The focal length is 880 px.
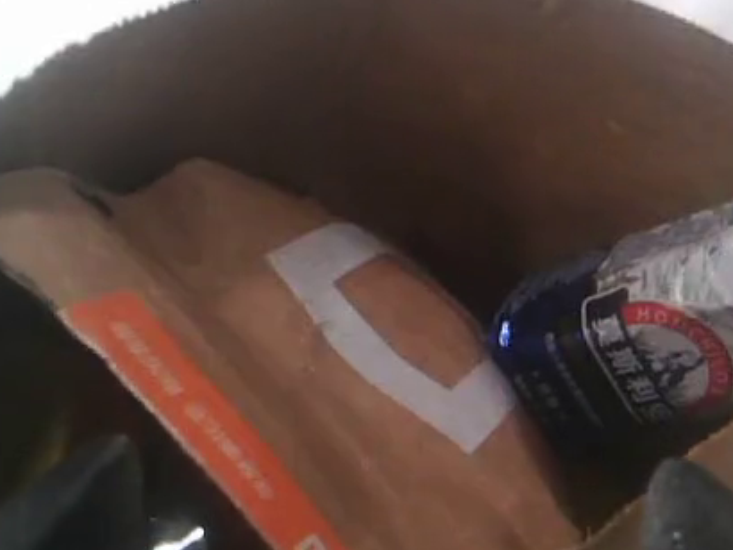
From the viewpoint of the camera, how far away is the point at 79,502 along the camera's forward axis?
9.8cm

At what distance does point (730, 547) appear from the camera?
93 millimetres

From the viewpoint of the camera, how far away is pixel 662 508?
0.111 meters

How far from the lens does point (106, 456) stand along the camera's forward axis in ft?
0.357

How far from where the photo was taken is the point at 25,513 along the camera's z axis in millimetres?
95

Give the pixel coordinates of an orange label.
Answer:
(217, 445)

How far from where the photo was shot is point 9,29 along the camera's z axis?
60.4 centimetres

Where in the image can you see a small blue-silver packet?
[707, 320]

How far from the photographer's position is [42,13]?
0.621 metres
